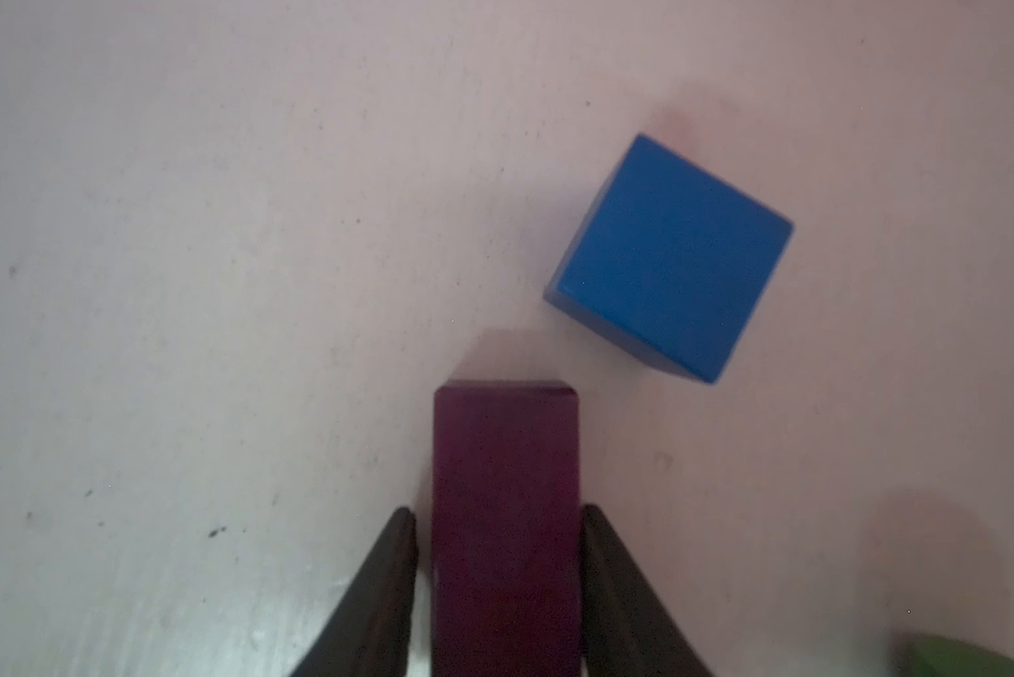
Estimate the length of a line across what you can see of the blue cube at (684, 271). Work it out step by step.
Real size ≈ 3.2 cm
Edge pixels: (586, 214), (753, 312)
Size in pixels = sqrt((753 - 586)^2 + (312 - 214)^2) = 194 px
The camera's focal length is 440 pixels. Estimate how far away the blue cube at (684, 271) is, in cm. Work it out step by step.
Depth = focal length * real size / size in pixels = 440 * 3.2 / 194 = 7.3 cm
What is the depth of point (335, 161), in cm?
11.0
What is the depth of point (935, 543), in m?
0.098
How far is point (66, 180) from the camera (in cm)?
11.1
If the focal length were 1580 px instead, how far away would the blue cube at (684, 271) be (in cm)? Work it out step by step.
Depth = focal length * real size / size in pixels = 1580 * 3.2 / 194 = 26.1 cm
